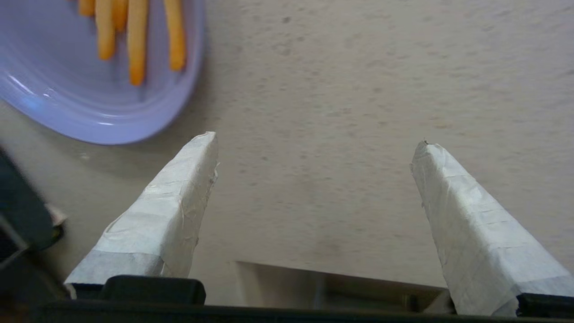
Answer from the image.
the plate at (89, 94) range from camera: 0.224 m
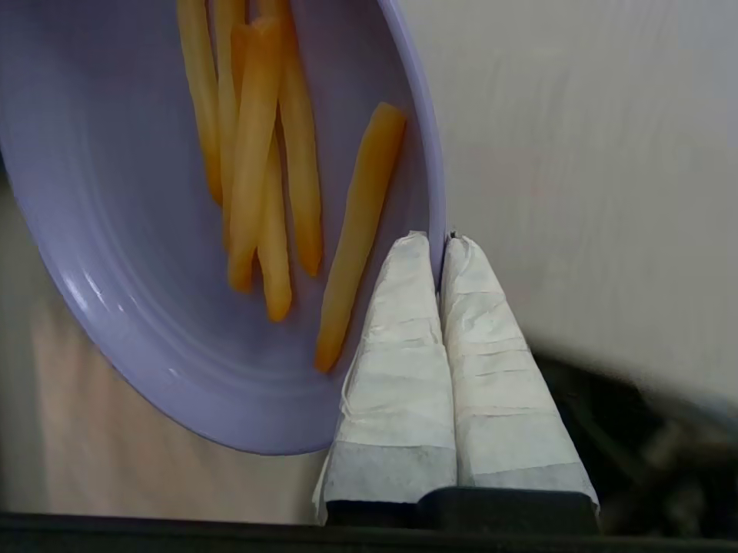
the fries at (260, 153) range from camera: 0.165 m
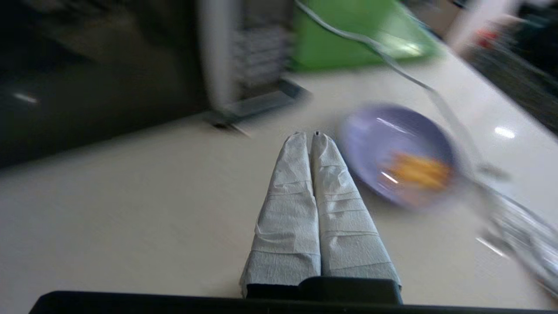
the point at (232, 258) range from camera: 0.352 m
